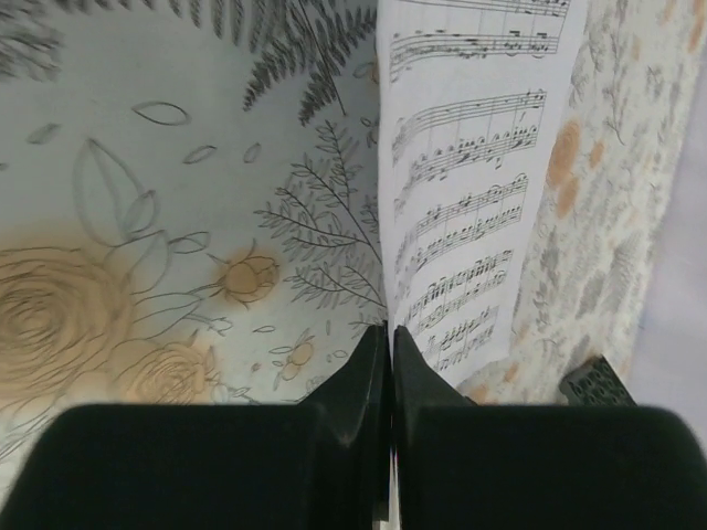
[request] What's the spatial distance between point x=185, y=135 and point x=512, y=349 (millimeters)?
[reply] Just about 287 mm.
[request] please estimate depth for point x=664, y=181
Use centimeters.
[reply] I'd say 46.9 cm.
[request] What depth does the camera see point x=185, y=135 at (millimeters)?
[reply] 120 mm.
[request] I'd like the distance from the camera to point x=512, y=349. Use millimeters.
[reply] About 340 mm from the camera.
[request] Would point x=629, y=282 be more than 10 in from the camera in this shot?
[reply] Yes
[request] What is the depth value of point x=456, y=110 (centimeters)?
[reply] Estimated at 18.2 cm.
